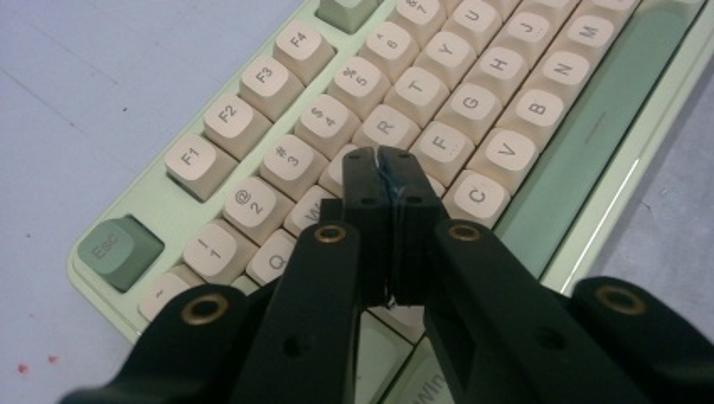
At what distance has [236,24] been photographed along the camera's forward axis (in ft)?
0.638

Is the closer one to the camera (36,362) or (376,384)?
(376,384)

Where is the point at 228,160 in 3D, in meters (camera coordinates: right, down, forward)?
(-0.044, -0.014, 0.125)

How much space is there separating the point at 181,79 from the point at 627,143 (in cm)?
19.6

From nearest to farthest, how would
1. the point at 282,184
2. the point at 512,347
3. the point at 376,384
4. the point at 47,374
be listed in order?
the point at 512,347
the point at 376,384
the point at 282,184
the point at 47,374

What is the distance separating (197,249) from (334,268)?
6.3 centimetres

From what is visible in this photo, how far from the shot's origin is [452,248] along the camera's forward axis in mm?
73

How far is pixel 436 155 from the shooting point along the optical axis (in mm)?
118

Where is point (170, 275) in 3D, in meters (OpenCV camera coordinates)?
(-0.056, 0.022, 0.109)

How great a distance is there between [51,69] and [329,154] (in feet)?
0.609

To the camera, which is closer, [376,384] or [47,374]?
[376,384]

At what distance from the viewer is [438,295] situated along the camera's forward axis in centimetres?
8.1

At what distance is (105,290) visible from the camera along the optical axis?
11.8 centimetres

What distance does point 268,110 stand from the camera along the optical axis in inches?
5.12

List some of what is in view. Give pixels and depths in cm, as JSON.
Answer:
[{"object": "keyboard", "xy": [506, 108], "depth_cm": 12.8}]

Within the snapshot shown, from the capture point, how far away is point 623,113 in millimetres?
117

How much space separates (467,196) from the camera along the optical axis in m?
0.112

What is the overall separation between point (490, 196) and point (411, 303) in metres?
0.045
